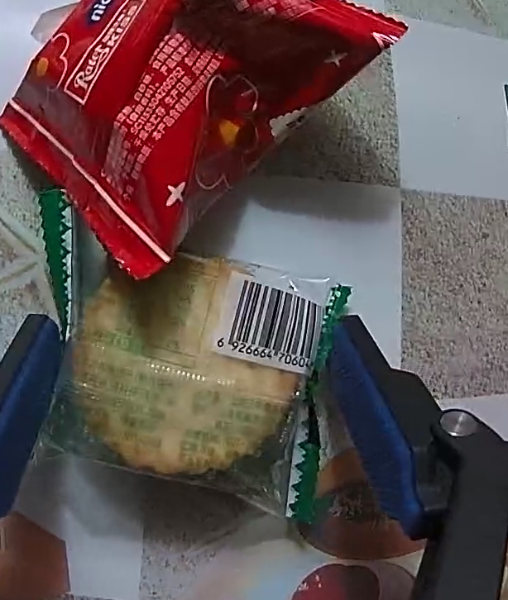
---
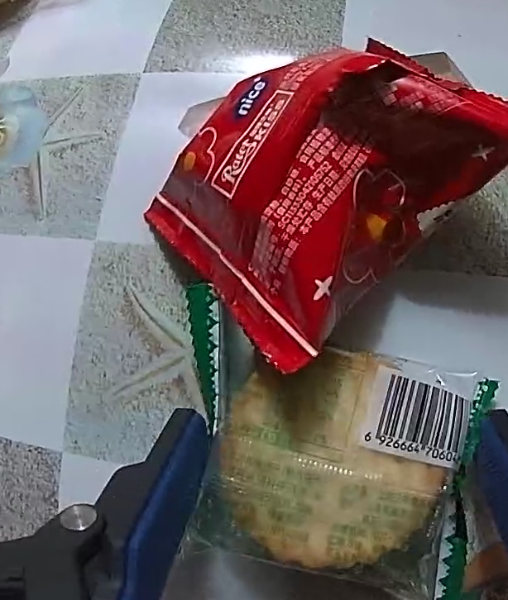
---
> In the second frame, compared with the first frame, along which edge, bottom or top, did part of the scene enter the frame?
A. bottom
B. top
B
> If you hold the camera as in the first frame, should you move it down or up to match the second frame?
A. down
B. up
B
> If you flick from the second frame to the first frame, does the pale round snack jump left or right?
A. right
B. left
B
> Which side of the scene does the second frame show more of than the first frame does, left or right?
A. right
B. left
B
